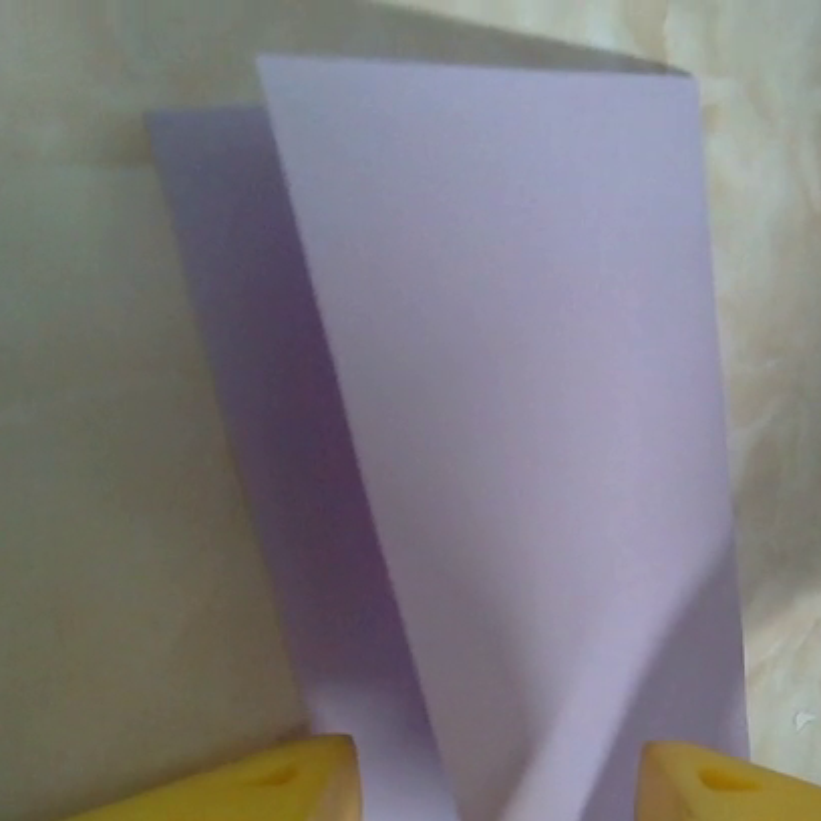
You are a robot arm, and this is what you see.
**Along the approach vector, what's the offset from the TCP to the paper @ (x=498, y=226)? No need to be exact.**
about 4 centimeters

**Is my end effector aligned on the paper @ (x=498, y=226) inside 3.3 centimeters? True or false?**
false

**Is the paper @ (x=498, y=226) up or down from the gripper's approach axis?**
up

